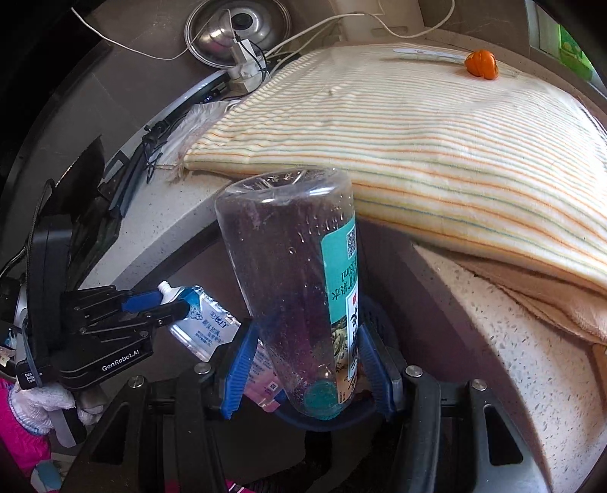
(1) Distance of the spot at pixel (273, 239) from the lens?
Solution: 8.1cm.
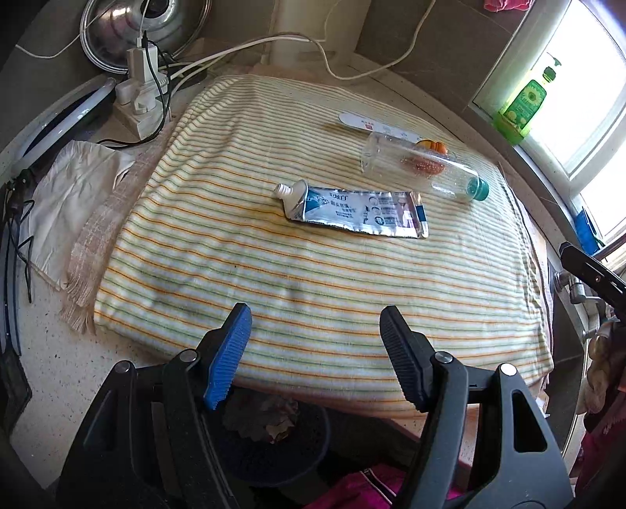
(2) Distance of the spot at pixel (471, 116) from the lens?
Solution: 41.6cm.
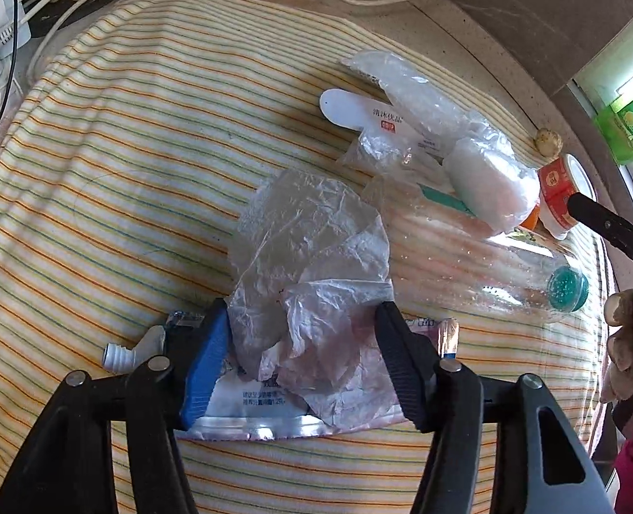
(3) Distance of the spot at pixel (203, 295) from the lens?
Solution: 12.6cm.
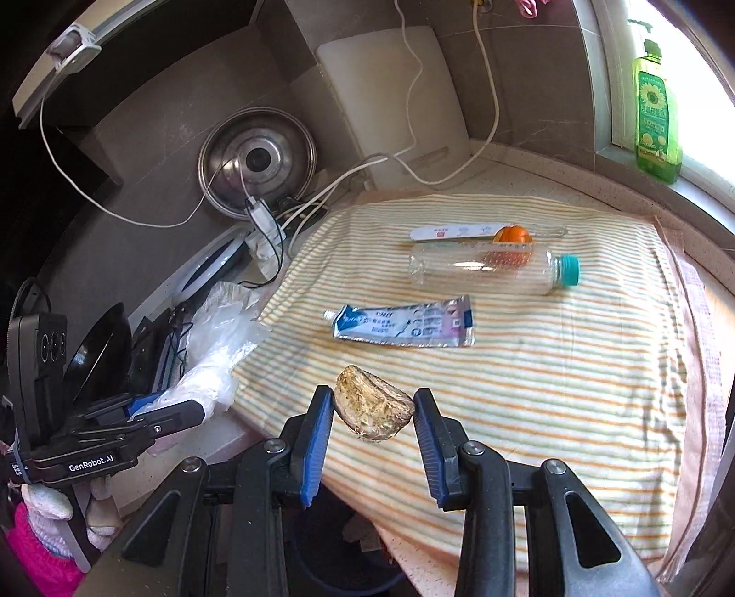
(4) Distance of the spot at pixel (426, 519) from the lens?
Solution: 17.1cm.
